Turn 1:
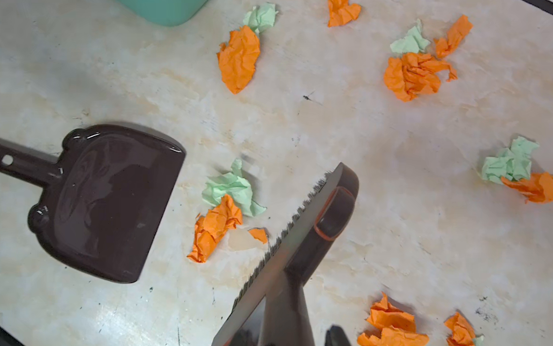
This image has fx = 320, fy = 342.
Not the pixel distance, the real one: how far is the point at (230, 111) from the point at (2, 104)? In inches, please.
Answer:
12.1
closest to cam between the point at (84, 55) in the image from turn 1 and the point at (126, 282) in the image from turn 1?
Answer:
point at (126, 282) in the image from turn 1
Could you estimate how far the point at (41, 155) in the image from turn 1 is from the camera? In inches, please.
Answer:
16.6
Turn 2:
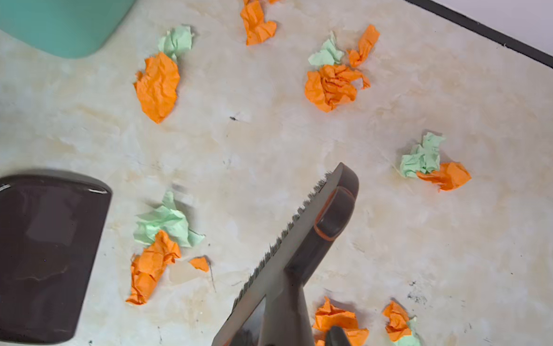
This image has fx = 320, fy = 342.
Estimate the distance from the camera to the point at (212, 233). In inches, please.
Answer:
15.7
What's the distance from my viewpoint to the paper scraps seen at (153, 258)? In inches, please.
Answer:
13.9
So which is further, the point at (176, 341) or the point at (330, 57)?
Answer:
point at (330, 57)
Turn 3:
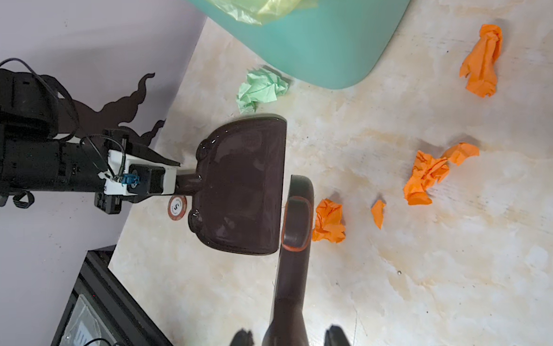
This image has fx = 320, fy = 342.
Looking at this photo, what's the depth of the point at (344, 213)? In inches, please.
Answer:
13.6
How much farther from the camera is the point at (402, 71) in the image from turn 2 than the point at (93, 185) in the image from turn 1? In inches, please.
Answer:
2.8
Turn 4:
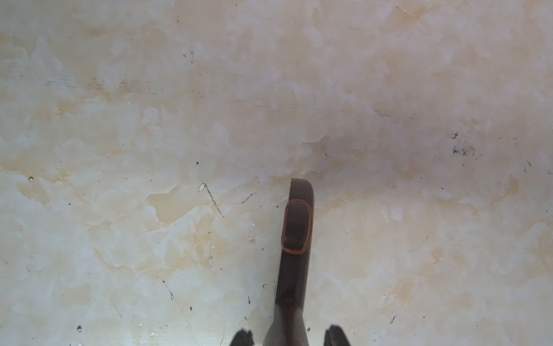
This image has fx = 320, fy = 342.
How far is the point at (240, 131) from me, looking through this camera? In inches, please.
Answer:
12.0
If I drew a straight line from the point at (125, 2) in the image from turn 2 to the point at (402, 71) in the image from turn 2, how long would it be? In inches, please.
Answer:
16.1
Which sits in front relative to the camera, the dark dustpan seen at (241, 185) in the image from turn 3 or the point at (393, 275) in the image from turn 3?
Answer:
point at (393, 275) in the image from turn 3
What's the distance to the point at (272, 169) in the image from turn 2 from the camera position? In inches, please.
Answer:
16.7
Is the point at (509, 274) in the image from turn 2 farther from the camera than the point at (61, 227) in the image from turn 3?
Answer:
No.
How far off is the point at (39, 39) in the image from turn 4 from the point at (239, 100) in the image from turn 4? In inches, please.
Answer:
7.4
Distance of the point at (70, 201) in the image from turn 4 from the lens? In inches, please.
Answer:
11.0
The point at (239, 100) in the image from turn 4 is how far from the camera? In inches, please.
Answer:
12.1
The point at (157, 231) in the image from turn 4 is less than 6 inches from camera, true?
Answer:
No.
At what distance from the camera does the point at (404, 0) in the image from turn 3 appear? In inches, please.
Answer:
12.8
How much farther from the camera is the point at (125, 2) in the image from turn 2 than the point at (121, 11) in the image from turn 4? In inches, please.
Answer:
5.0
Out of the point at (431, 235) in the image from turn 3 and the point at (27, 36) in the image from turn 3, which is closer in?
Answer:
point at (431, 235) in the image from turn 3
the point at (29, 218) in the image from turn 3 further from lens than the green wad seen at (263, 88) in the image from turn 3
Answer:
Yes.
